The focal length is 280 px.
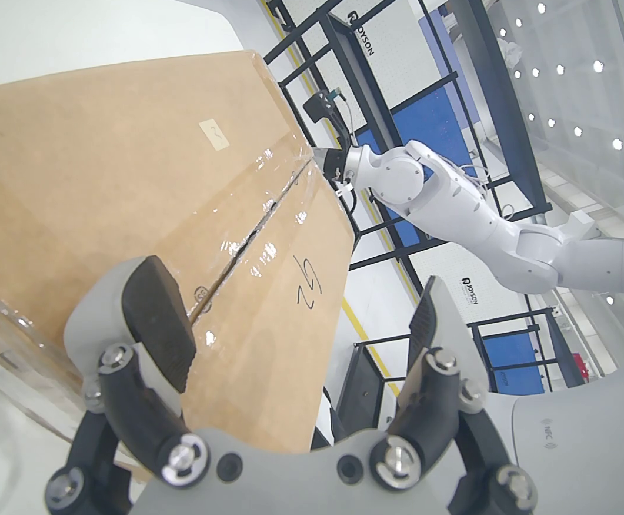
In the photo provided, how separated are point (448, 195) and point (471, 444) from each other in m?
0.476

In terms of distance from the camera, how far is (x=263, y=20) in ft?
7.547

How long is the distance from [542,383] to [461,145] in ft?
8.818

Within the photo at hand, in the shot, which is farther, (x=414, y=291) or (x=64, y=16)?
(x=414, y=291)

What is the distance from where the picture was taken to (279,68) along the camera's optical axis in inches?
86.00

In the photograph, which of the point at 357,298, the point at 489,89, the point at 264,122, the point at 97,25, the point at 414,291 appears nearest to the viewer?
the point at 264,122

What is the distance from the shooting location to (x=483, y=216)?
508 mm

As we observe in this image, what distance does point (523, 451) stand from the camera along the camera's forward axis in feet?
1.075

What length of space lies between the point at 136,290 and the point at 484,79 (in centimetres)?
108.5

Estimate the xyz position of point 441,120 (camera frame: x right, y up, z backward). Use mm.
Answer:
(1151, 1214, -2577)

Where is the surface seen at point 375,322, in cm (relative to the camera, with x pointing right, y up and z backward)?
(52.2, -53.8, -234.1)

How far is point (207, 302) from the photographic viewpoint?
0.144 metres

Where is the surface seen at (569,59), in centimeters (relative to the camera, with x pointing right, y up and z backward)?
(421.7, 324.0, -455.4)

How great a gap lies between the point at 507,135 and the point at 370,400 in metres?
1.556

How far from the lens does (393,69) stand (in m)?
2.460

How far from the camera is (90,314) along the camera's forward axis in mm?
76

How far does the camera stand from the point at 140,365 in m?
0.074

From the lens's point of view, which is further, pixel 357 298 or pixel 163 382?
pixel 357 298

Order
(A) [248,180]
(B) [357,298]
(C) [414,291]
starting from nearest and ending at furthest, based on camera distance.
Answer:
(A) [248,180], (B) [357,298], (C) [414,291]

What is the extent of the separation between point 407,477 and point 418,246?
105.2 cm

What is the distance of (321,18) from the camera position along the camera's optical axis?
777 mm

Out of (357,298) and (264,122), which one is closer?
(264,122)

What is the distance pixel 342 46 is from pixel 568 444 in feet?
3.294
